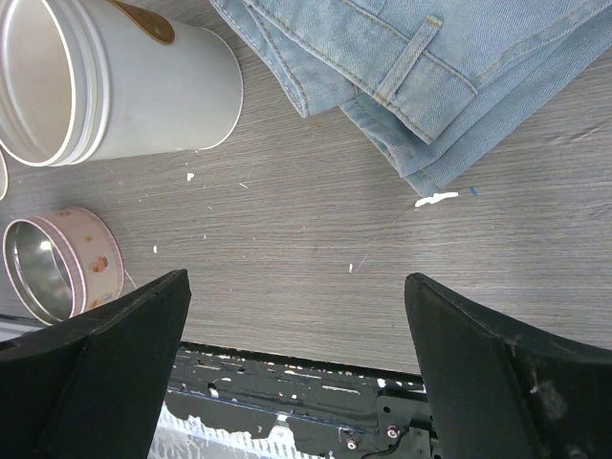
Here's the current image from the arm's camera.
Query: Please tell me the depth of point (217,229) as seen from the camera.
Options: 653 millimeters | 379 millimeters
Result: 379 millimeters
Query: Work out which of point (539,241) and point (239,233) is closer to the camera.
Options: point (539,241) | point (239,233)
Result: point (539,241)
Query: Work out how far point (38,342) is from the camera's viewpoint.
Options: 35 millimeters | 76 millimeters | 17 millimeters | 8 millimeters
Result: 76 millimeters
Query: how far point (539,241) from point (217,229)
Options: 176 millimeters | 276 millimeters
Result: 276 millimeters
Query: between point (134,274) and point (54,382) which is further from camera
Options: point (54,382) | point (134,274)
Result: point (134,274)
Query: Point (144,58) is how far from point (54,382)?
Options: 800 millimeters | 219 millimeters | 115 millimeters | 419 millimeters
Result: 219 millimeters
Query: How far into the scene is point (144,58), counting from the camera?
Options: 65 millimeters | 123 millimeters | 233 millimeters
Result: 233 millimeters
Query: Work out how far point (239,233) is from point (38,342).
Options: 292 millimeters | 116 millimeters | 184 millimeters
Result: 292 millimeters
